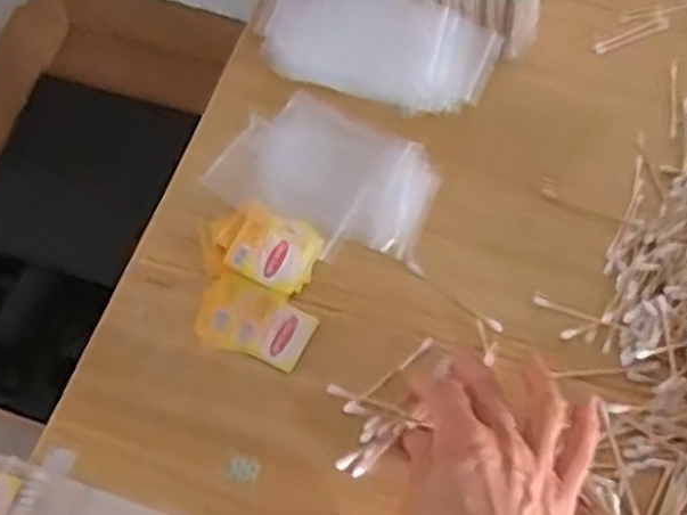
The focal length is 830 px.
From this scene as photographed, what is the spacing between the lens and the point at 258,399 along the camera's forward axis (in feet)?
1.666

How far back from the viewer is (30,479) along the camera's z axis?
46.7 centimetres

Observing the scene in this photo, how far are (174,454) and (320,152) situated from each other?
231 mm

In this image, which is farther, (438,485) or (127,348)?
(127,348)

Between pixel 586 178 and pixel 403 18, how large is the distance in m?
0.177

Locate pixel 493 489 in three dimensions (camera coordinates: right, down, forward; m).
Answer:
(0.075, 0.116, 0.417)

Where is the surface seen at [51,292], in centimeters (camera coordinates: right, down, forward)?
(-42.6, 5.1, 120.1)

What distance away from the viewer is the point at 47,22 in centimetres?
129.8

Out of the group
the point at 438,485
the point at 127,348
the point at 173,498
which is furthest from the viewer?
the point at 127,348

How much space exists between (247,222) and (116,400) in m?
0.144

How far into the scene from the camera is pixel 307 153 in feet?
1.926

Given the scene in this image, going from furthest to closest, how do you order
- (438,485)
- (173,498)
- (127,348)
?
(127,348), (173,498), (438,485)

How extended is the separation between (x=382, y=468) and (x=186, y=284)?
0.572 feet

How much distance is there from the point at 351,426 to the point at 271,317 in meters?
0.087

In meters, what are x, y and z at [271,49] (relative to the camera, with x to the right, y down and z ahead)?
(-0.055, -0.159, 0.633)

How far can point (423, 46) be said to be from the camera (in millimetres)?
601

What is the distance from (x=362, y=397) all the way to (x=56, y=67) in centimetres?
101.7

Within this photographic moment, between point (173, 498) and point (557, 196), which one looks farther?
point (557, 196)

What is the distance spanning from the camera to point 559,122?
25.21 inches

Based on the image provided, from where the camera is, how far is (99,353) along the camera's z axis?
1.695 ft

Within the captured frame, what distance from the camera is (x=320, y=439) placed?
496mm

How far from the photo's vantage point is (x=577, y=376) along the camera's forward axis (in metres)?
0.535

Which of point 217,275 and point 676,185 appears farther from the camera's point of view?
point 676,185
